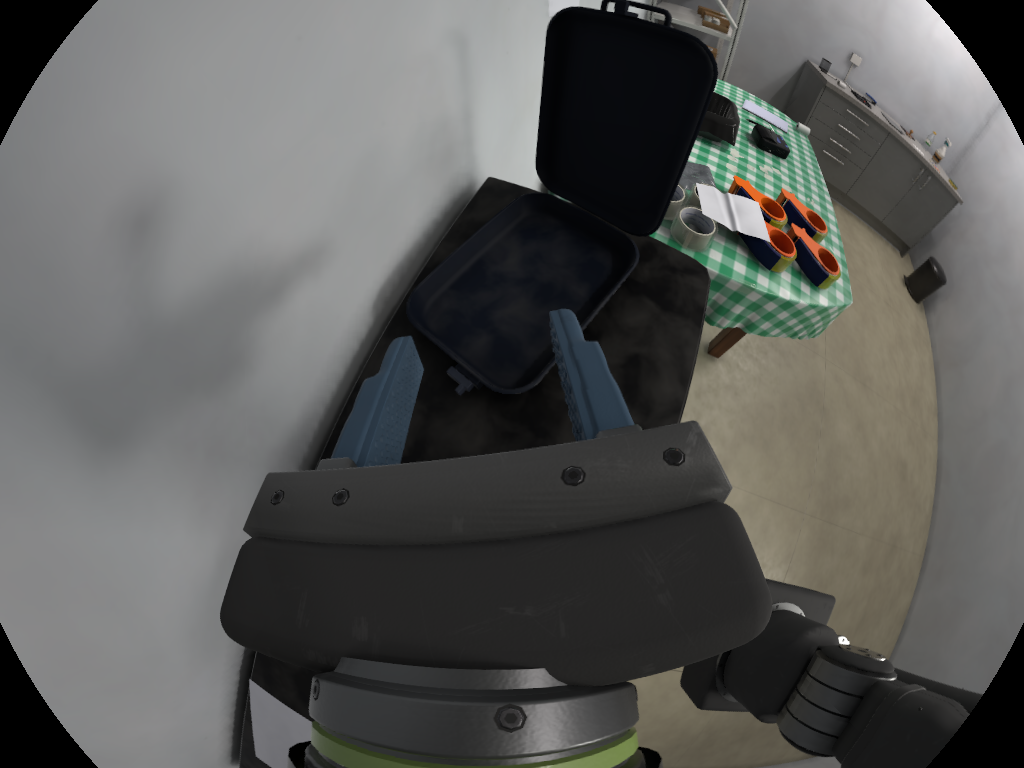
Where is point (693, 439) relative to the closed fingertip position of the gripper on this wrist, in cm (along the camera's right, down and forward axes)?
(5.1, 3.1, -8.9)

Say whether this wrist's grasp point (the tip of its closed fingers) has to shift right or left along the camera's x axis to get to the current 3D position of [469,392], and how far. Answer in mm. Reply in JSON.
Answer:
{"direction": "left", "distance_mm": 29}

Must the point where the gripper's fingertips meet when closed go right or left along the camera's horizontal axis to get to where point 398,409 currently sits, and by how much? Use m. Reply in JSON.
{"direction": "left", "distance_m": 0.029}

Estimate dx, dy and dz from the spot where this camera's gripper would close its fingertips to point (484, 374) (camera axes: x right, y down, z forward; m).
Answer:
(-0.014, 0.010, 0.184)

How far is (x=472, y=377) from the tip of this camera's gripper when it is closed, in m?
0.16

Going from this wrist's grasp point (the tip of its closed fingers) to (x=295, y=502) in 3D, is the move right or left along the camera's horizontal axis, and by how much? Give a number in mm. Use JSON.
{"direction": "left", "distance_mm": 38}

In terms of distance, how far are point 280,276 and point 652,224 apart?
0.37 m

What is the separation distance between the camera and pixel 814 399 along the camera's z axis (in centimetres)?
118.2

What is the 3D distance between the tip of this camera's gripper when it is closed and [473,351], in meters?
0.20

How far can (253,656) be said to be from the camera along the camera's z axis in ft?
0.93

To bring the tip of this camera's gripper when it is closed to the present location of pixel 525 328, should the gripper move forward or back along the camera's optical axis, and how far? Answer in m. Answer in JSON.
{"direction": "forward", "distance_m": 0.198}

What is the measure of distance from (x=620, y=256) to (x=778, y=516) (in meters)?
1.41

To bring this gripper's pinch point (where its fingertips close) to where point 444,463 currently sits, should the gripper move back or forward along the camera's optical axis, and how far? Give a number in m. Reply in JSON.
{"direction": "back", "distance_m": 0.082}

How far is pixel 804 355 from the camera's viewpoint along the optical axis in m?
1.25

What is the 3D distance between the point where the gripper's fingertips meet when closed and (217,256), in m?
0.21

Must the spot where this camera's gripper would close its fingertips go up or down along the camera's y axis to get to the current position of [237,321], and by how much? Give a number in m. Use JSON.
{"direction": "up", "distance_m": 0.031}

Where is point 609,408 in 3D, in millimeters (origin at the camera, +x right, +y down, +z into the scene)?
(27, 7, 92)

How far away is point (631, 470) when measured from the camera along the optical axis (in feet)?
0.20

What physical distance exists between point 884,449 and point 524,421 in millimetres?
2196

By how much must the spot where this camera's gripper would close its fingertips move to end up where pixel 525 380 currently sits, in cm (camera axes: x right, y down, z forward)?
(2.6, 1.6, 18.0)
